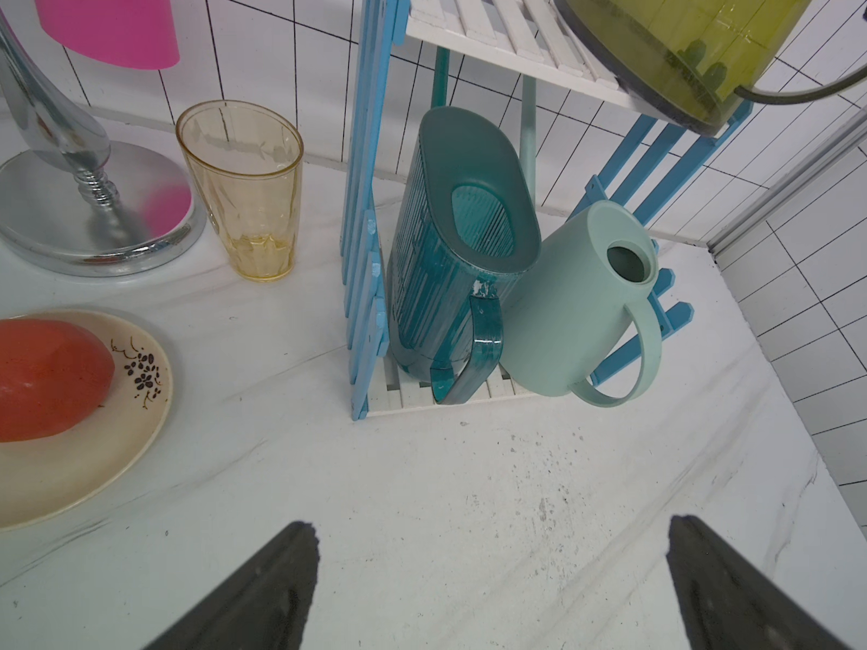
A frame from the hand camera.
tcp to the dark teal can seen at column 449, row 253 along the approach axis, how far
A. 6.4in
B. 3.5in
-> A
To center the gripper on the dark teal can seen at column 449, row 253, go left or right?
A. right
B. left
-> B
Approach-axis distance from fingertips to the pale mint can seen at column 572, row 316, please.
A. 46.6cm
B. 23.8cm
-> B
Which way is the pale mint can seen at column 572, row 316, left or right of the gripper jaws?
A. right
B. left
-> A
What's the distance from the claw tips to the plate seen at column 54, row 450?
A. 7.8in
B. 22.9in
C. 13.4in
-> C
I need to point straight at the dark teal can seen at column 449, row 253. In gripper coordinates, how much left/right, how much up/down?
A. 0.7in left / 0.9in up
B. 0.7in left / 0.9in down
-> A
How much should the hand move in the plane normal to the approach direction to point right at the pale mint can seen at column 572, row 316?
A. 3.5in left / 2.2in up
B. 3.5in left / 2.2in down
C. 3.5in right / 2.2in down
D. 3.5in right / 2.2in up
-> C
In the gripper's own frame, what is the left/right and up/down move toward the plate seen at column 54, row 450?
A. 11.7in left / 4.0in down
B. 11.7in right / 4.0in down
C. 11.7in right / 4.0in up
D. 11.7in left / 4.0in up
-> A
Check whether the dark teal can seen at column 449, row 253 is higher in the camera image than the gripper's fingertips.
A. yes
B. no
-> A
